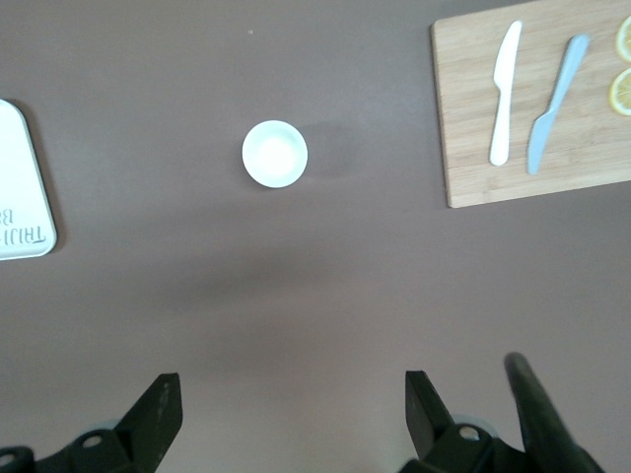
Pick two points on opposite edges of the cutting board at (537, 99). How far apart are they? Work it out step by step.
True span ≈ 21.1 cm
Endpoints: (438, 109), (608, 93)
Span in the image = √((608 - 438)² + (109 - 93)²) = 171 px
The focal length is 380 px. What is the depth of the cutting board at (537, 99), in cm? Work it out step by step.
Distance from the camera = focal length · true span / span in the image = 380 · 21.1 / 171 = 46.9 cm
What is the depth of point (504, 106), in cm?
48.1
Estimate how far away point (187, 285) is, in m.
0.569
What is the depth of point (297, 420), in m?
0.618
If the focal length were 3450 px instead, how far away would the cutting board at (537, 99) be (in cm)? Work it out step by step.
Distance from the camera = focal length · true span / span in the image = 3450 · 21.1 / 171 = 425.7 cm
